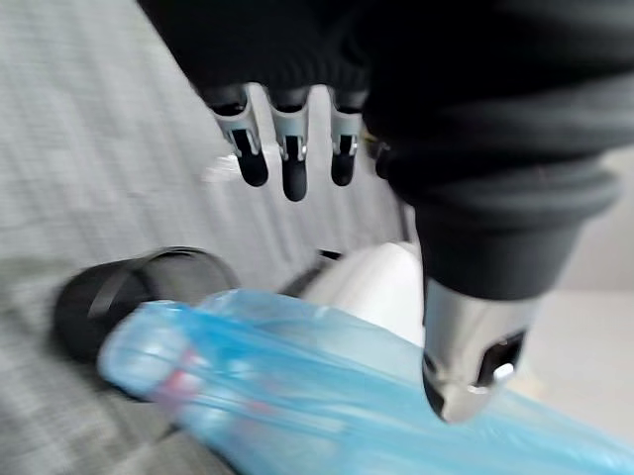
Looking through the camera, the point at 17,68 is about 0.471 m away.
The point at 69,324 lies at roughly 0.481 m from the camera.
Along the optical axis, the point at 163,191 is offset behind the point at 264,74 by 0.604 m.
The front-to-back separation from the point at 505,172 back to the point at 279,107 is 0.084 m.
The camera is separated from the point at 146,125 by 0.646 m.
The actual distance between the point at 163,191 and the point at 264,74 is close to 0.705 m.
